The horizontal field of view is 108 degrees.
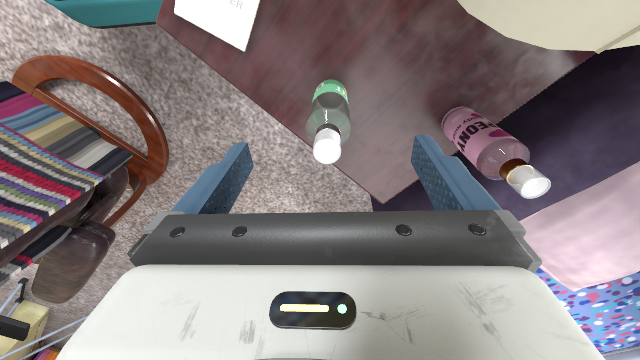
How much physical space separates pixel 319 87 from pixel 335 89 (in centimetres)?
3.5

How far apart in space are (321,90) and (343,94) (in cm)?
2.8

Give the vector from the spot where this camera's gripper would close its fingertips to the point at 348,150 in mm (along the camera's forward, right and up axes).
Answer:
(240, 42, 31)

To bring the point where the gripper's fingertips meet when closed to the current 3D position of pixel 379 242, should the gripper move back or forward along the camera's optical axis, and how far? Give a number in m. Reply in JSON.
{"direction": "back", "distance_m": 0.096}

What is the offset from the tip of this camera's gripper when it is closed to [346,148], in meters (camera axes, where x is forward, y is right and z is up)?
(0.238, 0.039, 0.034)

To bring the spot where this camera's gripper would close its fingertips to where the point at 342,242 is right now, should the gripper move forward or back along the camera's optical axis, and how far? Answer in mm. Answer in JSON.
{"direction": "back", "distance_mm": 95}

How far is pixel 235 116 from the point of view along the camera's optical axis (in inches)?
38.86

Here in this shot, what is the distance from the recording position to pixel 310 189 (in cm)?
118.3

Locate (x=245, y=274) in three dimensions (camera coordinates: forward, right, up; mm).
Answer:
(61, -19, -24)

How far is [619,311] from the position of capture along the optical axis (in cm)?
88.0

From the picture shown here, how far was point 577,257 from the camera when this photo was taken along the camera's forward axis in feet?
1.813

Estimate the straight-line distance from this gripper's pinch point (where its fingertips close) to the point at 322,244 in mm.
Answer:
102

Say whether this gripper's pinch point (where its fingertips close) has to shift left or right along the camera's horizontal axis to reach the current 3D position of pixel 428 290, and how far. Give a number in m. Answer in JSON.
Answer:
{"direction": "right", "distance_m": 0.018}

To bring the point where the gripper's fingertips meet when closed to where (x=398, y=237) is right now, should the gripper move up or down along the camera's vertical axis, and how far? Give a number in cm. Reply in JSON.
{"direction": "down", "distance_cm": 3.6}

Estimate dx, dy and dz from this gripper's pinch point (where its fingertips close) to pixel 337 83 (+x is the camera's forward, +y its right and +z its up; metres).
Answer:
(0.159, 0.017, 0.112)

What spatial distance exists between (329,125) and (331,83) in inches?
4.71

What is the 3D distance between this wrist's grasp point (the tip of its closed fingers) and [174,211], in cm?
9.8

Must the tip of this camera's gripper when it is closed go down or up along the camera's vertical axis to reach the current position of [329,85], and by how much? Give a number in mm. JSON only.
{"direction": "up", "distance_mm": 103}

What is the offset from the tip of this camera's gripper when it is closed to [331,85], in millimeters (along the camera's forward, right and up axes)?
(143, 8, 103)

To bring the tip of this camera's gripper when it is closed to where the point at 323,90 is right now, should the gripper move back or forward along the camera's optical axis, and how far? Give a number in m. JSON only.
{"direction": "forward", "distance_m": 0.127}
